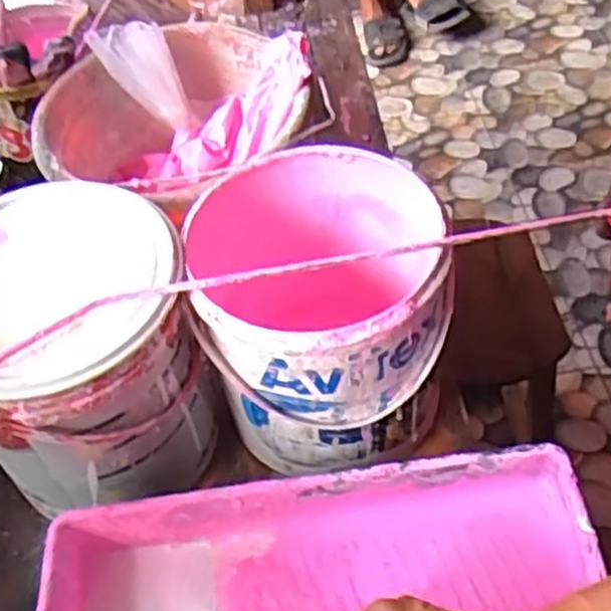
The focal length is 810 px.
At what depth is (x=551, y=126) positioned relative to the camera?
2037mm

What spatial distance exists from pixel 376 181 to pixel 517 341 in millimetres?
567

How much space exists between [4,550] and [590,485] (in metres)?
1.049

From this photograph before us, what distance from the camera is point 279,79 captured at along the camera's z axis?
70.5 centimetres

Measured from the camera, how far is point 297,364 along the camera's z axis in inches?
20.07

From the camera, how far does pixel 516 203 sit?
1866mm

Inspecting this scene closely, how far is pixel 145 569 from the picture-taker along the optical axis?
58.5 cm

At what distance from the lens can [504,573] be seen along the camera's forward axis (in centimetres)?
52.9

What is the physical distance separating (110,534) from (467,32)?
2.033 meters

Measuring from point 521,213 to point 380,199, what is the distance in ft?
4.334

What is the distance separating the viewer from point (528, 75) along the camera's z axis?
7.145 feet

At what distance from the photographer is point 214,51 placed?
79.7 cm

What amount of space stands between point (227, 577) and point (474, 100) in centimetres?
178.0

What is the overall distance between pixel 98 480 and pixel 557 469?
31.7 cm

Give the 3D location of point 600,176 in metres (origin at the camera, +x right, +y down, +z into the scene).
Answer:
(0.694, -0.304, 1.882)

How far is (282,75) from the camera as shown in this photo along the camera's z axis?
70.3 centimetres

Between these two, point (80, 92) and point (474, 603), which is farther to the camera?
point (80, 92)

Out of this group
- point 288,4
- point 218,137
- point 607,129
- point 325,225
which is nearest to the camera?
point 325,225

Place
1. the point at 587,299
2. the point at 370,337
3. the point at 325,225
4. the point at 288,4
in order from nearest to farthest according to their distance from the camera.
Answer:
the point at 370,337, the point at 325,225, the point at 288,4, the point at 587,299

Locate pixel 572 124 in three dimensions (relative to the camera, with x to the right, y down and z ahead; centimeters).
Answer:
(67.7, -46.1, 203.1)

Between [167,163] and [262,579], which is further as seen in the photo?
[167,163]

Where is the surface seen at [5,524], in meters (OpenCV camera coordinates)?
(-0.239, 0.174, 0.647)

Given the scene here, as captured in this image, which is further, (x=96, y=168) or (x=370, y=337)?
(x=96, y=168)
